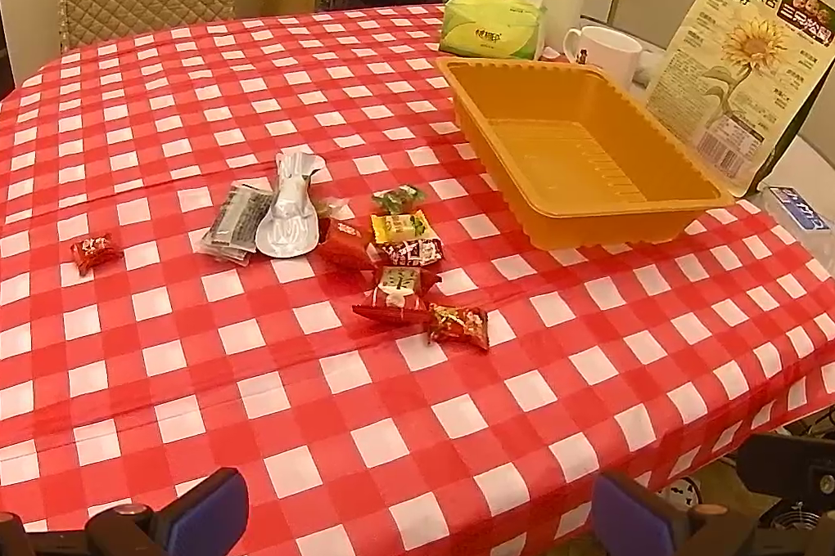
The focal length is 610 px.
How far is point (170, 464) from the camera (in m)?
0.33
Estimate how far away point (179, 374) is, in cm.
37.5
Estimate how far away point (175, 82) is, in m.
0.66
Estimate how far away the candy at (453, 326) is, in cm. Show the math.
Real size: about 4.3 cm
Opposite edges: (429, 324), (488, 330)
Apparent size = sqrt((488 - 429)^2 + (330 - 324)^2) = 59 px
Distance from the camera = focal length * real size / apparent size = 610 * 4.3 / 59 = 44.5 cm
